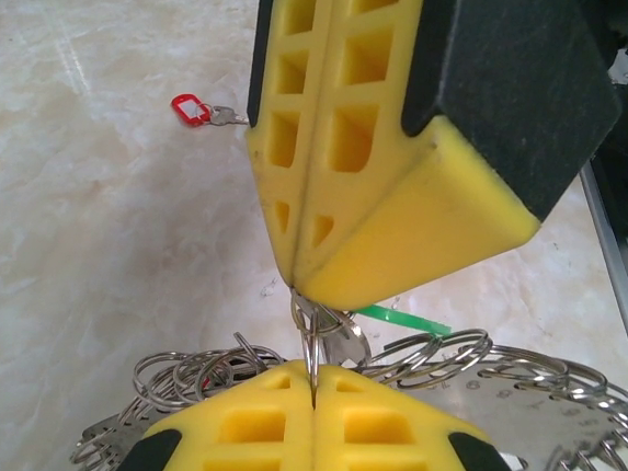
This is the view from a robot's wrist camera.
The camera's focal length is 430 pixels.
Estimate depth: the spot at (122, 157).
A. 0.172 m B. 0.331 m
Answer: B
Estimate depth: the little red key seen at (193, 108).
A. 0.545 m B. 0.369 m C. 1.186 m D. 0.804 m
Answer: B
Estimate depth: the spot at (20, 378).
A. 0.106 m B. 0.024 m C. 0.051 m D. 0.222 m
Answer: D
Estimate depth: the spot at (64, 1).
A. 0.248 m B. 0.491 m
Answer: B
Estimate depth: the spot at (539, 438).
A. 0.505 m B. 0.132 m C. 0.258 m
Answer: B
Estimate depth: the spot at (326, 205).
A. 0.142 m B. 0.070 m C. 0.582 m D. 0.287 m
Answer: B
